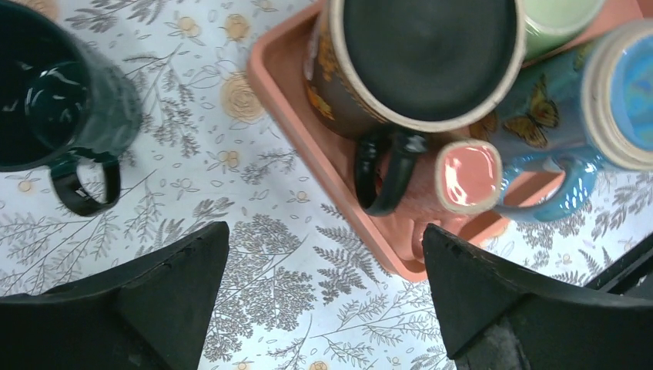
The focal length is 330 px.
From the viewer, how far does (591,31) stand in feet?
0.98

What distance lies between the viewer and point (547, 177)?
0.940 ft

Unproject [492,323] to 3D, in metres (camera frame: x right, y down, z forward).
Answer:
(0.043, 0.035, 0.085)

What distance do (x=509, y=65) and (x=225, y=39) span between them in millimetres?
208

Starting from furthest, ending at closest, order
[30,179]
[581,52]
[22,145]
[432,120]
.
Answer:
[30,179]
[22,145]
[581,52]
[432,120]

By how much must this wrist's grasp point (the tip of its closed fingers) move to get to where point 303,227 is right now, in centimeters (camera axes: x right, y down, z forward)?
(-1.9, 1.4, 13.6)

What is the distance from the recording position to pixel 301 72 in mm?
265

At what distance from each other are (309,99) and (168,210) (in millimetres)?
144

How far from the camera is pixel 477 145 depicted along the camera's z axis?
191 mm

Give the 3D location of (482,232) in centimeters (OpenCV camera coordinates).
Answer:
(12.7, 3.6, 27.2)

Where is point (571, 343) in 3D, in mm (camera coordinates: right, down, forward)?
(43, 27, 58)

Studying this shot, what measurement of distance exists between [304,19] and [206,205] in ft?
0.53

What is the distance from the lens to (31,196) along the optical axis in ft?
0.82

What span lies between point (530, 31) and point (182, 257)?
0.22m

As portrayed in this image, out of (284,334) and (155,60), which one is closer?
(155,60)

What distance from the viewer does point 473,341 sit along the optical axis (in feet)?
0.31

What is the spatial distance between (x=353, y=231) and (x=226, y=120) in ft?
0.47

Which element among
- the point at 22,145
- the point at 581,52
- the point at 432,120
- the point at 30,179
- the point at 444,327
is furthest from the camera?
the point at 30,179

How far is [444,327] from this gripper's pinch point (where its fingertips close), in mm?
62

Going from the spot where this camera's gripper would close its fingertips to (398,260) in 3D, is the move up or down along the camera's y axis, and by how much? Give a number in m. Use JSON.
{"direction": "down", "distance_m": 0.038}

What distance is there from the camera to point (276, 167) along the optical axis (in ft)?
0.91

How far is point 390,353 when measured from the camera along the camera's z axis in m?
0.31

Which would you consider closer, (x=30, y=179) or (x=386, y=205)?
(x=386, y=205)

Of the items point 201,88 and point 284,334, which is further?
point 284,334

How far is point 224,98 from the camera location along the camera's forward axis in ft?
0.88

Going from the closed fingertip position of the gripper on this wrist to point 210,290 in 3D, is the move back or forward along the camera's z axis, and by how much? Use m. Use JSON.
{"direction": "back", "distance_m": 0.022}

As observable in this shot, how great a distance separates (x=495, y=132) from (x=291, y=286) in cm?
20.7
